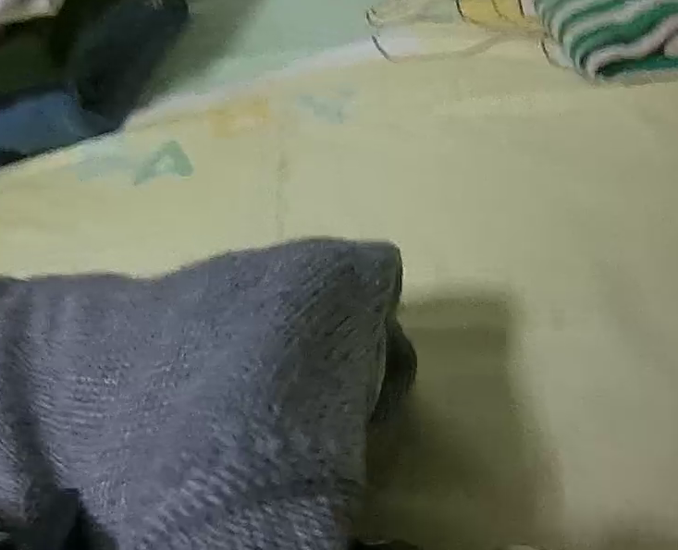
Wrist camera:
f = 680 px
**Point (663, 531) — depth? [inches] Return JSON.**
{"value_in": 5.8}

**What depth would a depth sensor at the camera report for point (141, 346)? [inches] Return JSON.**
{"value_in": 5.1}

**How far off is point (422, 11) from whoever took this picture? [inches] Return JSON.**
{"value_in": 15.1}

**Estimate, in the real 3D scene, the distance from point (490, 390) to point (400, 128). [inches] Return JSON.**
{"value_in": 5.7}

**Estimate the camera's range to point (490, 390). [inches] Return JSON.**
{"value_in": 7.5}

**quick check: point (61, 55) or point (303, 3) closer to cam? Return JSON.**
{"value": "point (61, 55)"}

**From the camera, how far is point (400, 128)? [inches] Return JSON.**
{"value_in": 11.8}

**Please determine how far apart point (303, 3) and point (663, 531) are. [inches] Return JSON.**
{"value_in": 15.6}

